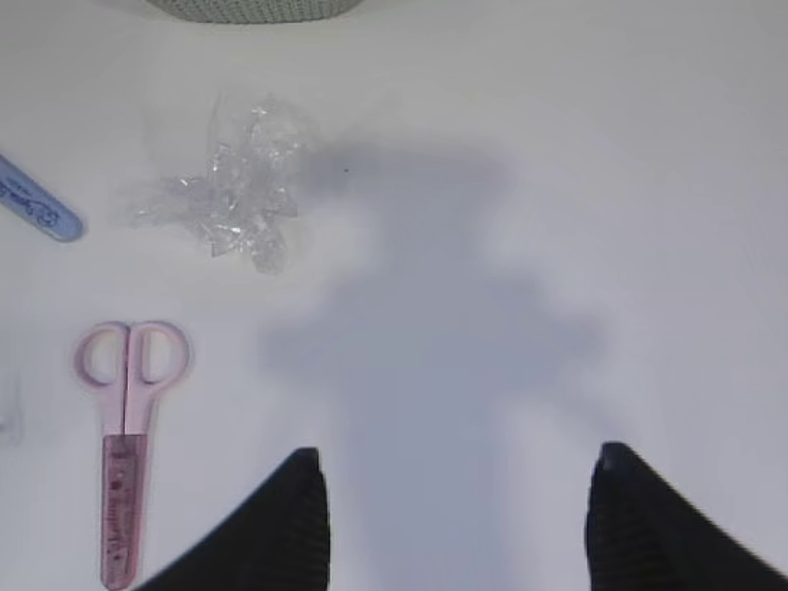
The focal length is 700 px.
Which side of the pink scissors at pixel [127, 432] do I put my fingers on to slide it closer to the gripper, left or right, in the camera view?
left

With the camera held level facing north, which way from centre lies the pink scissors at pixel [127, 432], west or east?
west

